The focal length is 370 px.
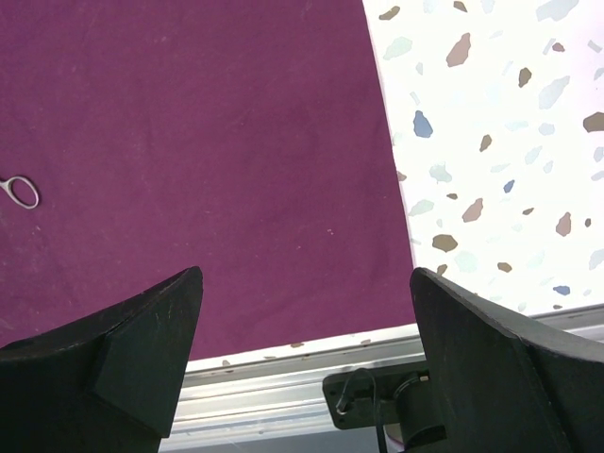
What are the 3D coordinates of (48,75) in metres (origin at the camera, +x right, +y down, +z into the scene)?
(-0.192, -0.116, 0.270)

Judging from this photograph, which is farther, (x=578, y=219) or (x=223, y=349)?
(x=223, y=349)

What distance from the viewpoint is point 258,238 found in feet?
1.030

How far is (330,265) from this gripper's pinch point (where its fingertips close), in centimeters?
17.3

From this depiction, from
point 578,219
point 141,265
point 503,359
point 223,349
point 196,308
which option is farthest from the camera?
point 223,349

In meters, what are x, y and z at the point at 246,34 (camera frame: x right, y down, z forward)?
(-0.043, -0.135, 0.252)

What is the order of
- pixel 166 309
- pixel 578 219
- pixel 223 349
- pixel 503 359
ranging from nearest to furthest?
pixel 503 359
pixel 166 309
pixel 578 219
pixel 223 349

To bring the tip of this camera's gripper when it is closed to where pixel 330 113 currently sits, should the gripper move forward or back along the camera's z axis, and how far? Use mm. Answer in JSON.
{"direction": "forward", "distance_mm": 120}

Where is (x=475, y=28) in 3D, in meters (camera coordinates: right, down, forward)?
(0.110, -0.135, 0.243)

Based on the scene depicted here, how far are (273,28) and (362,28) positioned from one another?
0.198 ft

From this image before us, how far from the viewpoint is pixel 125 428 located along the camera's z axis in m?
0.087

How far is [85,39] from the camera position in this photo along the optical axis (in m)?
0.258

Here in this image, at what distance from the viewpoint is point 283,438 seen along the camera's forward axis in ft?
1.363

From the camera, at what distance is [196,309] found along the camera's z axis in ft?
0.465

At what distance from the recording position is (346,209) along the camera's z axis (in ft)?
0.981

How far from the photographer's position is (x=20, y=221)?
321 millimetres

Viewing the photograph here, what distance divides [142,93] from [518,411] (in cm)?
29.2

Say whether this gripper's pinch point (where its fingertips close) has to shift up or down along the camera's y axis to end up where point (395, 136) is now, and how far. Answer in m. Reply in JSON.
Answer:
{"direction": "up", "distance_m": 0.089}

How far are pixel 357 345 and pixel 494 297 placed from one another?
0.437ft

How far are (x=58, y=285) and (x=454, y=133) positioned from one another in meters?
0.371

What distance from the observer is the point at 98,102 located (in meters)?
0.276

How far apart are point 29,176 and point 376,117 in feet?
0.933

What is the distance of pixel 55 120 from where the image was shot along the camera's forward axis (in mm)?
283

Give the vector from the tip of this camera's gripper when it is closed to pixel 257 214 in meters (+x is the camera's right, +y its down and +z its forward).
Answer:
(-0.042, -0.032, 0.156)

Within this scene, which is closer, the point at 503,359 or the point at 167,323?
the point at 503,359

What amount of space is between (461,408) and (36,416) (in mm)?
98
